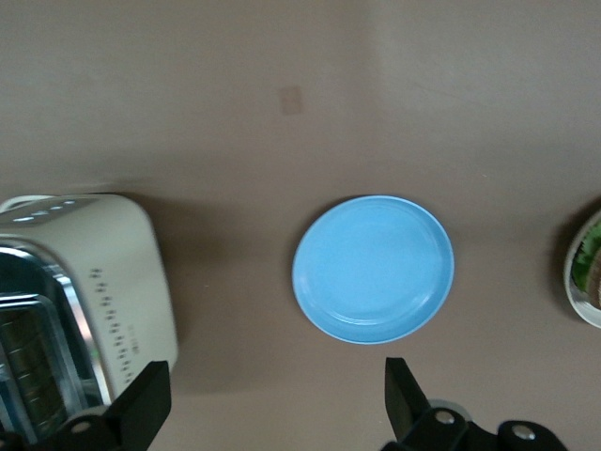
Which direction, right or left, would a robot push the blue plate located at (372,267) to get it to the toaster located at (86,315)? left
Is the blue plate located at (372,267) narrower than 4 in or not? no
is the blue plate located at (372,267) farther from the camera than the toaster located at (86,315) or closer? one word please farther
